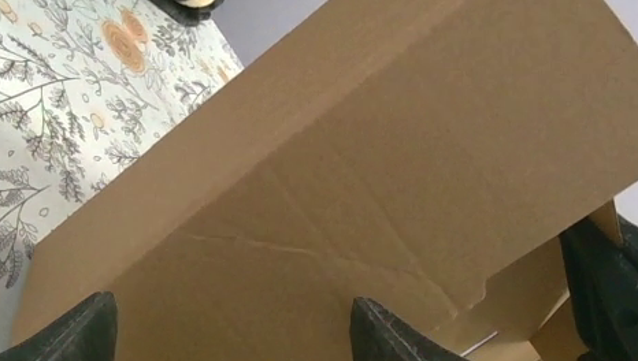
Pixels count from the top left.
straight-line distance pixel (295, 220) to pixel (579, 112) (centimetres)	6.9
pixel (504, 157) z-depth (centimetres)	14.5
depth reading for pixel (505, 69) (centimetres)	13.8
